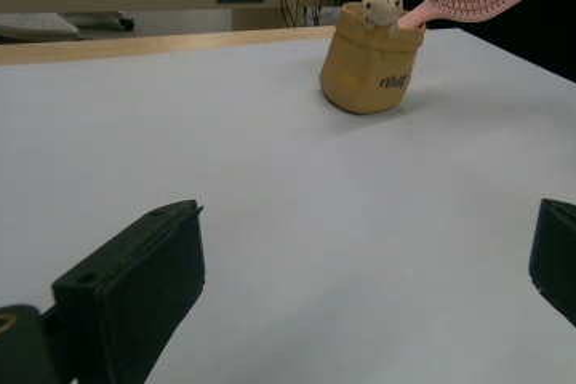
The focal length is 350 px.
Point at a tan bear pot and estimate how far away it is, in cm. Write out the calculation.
Position in the image: (365, 74)
Opposite edges: (353, 111), (381, 27)
Apparent size = √((381 − 353)² + (111 − 27)²) = 89 px
Physical size ≈ 7.1 cm
Distance from the camera = focal length × physical size / apparent size = 350 × 7.1 / 89 = 27.9 cm
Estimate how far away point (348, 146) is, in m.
0.276
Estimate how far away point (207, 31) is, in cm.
204.3
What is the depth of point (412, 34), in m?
0.284
